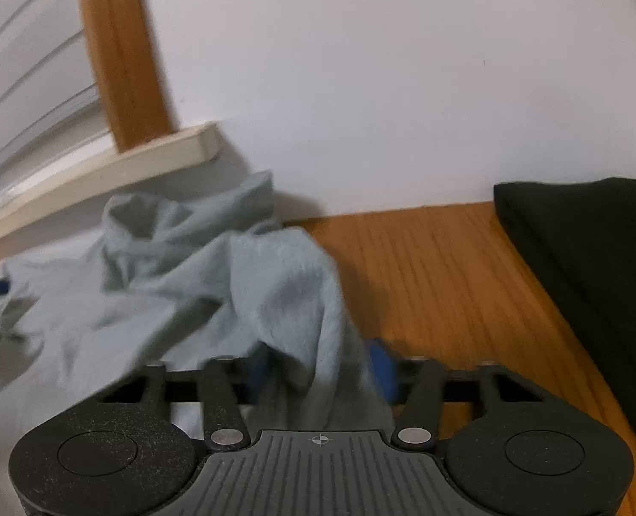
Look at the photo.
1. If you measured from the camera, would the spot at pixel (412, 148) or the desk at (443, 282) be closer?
The desk at (443, 282) is closer to the camera.
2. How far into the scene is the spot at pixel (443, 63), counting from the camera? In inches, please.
I'd say 9.8in.
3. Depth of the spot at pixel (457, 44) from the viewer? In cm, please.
Estimated at 23.5cm.
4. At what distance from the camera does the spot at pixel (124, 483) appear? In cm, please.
That's 3.9cm.
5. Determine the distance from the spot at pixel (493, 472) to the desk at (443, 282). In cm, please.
Around 22.3cm, point to point.
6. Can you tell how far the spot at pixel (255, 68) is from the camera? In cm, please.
About 25.2cm.
